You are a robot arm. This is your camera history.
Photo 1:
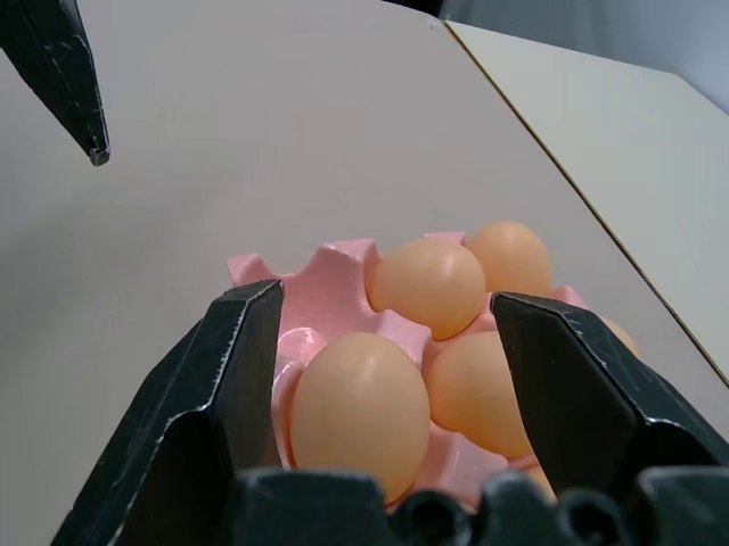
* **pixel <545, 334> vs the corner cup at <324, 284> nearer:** pixel <545, 334>
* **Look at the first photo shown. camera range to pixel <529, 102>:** 398 millimetres
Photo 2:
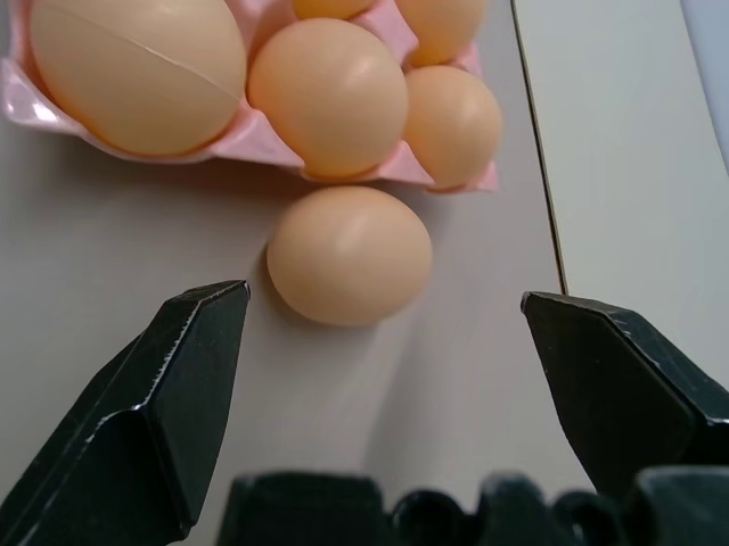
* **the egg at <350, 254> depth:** 109 millimetres
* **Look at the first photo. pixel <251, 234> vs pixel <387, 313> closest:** pixel <387, 313>
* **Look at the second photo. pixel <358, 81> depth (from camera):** 107 millimetres
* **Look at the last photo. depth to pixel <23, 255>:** 95 millimetres
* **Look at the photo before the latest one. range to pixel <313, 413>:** 118 millimetres
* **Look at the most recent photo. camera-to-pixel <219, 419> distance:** 79 millimetres
